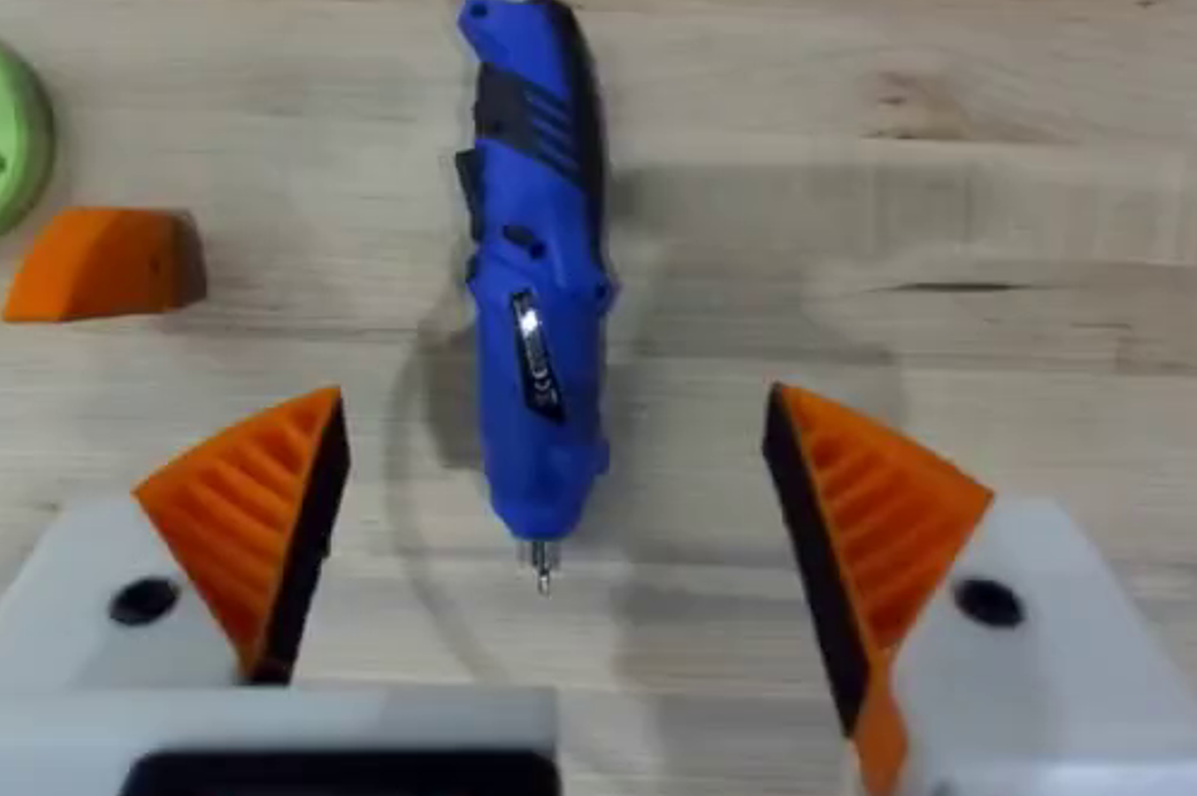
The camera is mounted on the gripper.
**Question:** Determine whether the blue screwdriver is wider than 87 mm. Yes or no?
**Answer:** No

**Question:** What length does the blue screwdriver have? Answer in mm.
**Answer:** around 201 mm

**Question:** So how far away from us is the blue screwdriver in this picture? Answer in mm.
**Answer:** Roughly 316 mm from the viewpoint.

